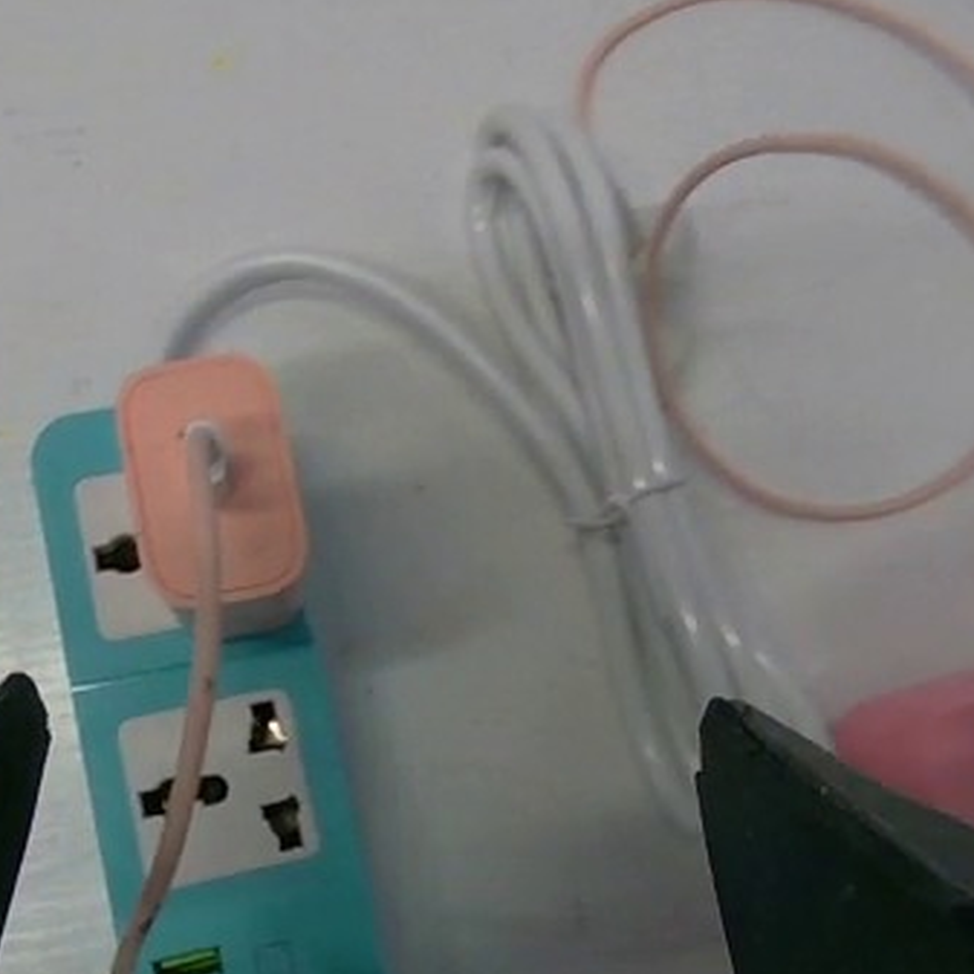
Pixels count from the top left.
Suppose something hits the pink power strip at x=943, y=738 on the side opposite the plug. Does the pink power strip at x=943, y=738 move right or left in the image?
a) right b) left
-> b
Pulling the teal power strip at x=267, y=940 toward the side edge of the photo it's closest to: right or left?
a) left b) right
-> a
If I'm looking into the lens and want the teal power strip at x=267, y=940 moved next to the pink power strip at x=943, y=738, do I move it to my right or left?
a) left b) right
-> a
With a gradient filter shading the upper part of the frame, which of the plug or the teal power strip at x=267, y=940 receives heavier shading?
a) the teal power strip b) the plug
-> b
